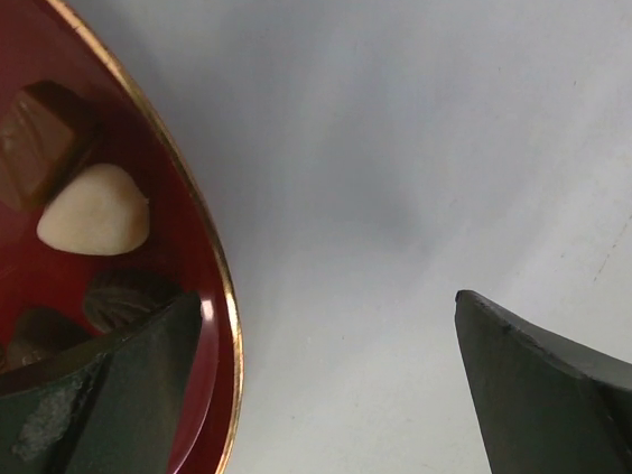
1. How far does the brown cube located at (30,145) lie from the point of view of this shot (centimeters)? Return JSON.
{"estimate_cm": 13.1}
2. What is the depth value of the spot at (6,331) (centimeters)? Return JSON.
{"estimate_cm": 16.3}
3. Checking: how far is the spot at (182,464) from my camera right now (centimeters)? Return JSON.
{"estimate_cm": 18.8}
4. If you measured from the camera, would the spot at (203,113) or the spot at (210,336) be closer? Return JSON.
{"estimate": "spot at (203,113)"}
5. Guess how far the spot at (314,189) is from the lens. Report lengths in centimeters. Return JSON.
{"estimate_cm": 15.7}
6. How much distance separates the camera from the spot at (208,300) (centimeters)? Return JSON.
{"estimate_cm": 16.3}
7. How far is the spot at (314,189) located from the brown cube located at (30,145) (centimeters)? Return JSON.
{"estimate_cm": 8.8}
